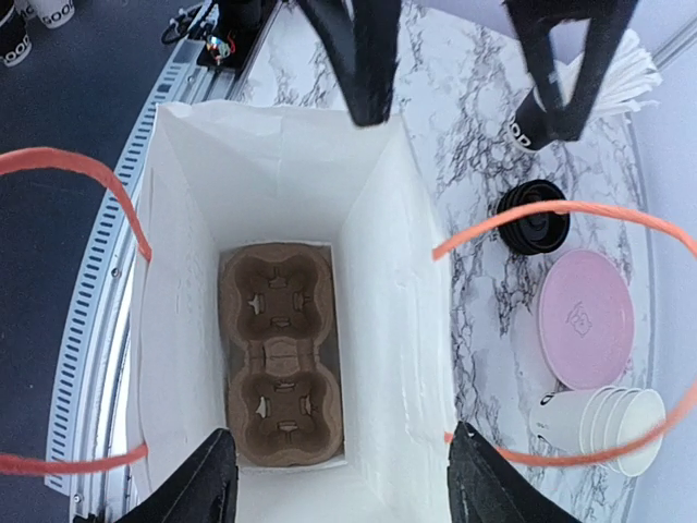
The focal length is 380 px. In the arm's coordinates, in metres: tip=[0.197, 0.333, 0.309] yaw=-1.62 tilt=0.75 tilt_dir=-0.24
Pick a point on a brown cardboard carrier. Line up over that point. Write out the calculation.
Brown cardboard carrier: pixel (278, 355)
Going straight down, the gripper lands at: (293, 388)
Error right in the picture ≈ -0.015 m
Error up in the picture ≈ 0.031 m
Picture right, in the arm's axes = (cos(yaw), sin(yaw)) = (cos(-1.62), sin(-1.62)) = (-0.049, -0.999)
Picture up, in the arm's axes = (-sin(yaw), cos(yaw)) = (0.999, -0.049)
Move = error right * picture right + error up * picture up = -0.015 * (-0.049, -0.999) + 0.031 * (0.999, -0.049) = (0.032, 0.013) m
Goal = tip + move = (0.197, 0.333) + (0.032, 0.013) = (0.229, 0.346) m
Length of the move = sqrt(0.032^2 + 0.013^2) = 0.035 m
Lined up before moving (within 0.02 m)? 0.035 >= 0.02, so no
